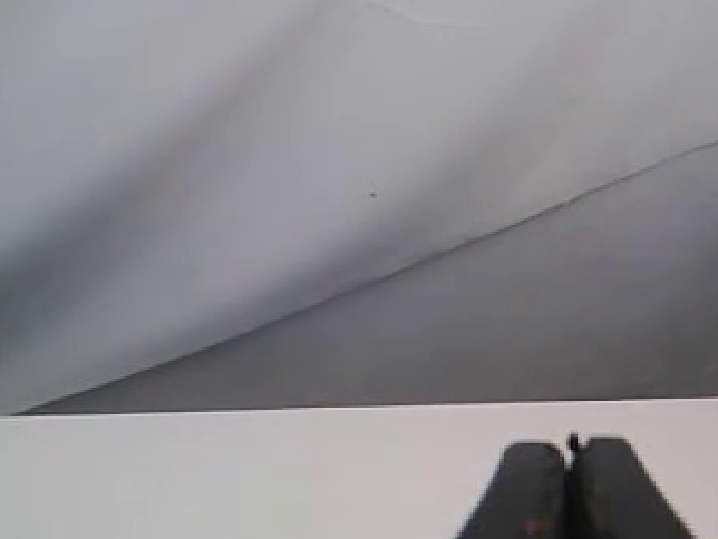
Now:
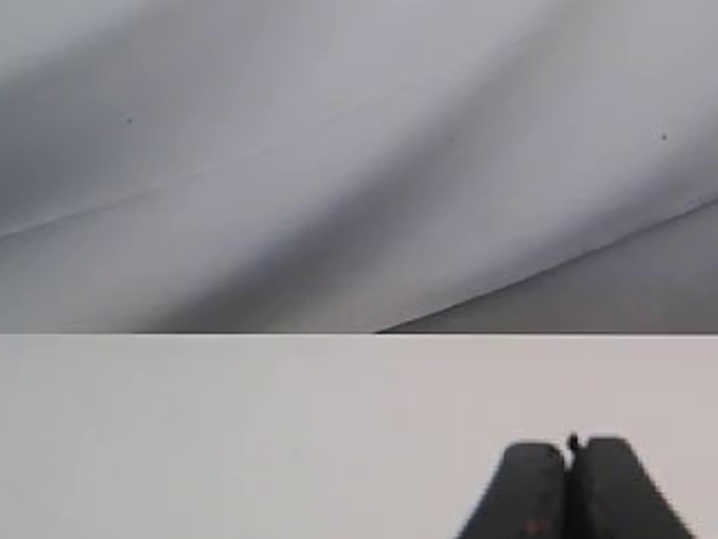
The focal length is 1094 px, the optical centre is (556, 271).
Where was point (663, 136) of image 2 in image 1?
[372, 195]
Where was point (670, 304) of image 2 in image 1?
[380, 364]
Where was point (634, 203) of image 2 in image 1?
[342, 262]
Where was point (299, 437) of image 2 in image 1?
out of view
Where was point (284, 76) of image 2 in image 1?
out of view
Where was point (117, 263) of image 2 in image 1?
out of view
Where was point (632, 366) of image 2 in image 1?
[333, 437]
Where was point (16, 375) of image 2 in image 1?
out of view
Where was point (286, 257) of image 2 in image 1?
out of view
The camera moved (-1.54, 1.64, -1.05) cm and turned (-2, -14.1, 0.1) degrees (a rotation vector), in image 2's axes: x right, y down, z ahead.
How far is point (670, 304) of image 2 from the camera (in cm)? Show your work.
Same point in image 1: (380, 364)
Lens distortion: small
With the camera's turn undone = (380, 364) rotated by (2, 14.1, -0.1) degrees = (651, 325)
Disparity in y = 325 − 304 = 21 px
Pixels from centre = 325 − 271 = 54 px
Depth = (focal length × move down − pixels from centre × move ahead) ÷ disparity = (1094 × 1.64 − 54 × (-1.05)) ÷ 21 = (1794.16 − (-56.7)) ÷ 21 = 1850.86 ÷ 21 = 88.1 cm
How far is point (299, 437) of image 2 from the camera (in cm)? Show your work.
Same point in image 1: out of view, so can't triangulate
Depth ≈ 58.3 cm
